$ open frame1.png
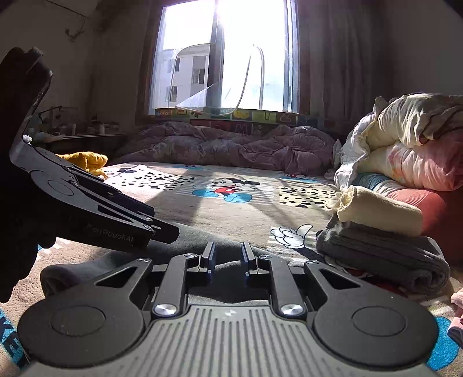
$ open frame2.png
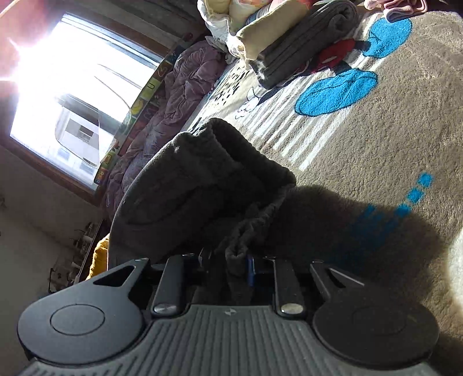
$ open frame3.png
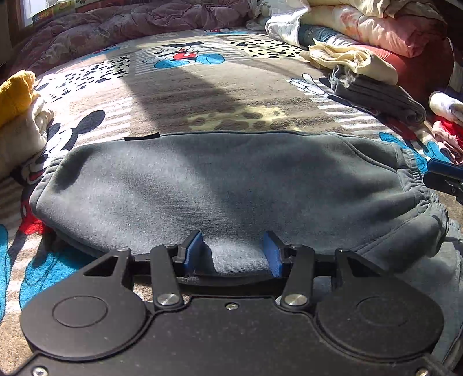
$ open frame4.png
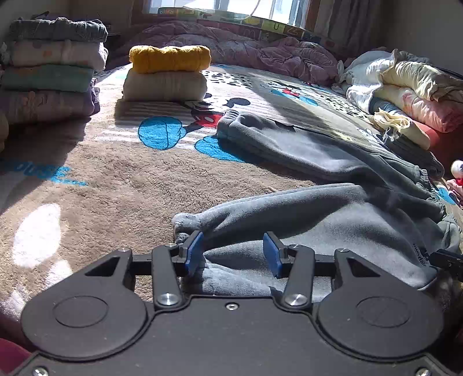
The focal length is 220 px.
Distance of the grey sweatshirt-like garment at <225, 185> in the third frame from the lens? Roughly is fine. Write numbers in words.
Nineteen centimetres.
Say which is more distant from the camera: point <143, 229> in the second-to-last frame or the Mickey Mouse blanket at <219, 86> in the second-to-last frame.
The Mickey Mouse blanket at <219, 86> in the second-to-last frame.
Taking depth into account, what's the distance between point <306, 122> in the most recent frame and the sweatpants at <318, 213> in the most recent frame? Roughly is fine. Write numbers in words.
Thirty-six centimetres.
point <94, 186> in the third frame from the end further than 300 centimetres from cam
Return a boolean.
False
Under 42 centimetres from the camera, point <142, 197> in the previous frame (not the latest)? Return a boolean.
True
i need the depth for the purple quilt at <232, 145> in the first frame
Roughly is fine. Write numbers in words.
One hundred thirty-eight centimetres.
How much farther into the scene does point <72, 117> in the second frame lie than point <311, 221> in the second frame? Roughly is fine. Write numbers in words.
One hundred twenty-eight centimetres.
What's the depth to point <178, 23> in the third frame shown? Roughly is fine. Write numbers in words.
Ninety-one centimetres.
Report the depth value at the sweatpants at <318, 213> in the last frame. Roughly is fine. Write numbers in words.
Twenty centimetres.
